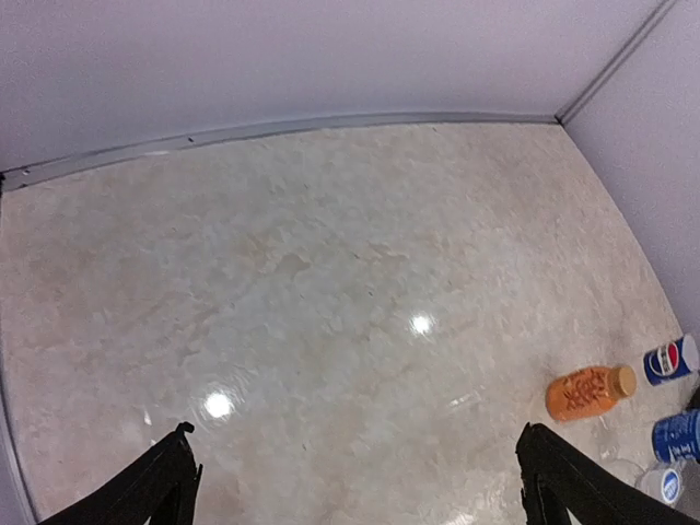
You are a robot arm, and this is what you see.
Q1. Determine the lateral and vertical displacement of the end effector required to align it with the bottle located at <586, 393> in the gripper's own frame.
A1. right 0.279 m, down 0.219 m

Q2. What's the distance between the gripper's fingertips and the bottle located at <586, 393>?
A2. 0.414 m

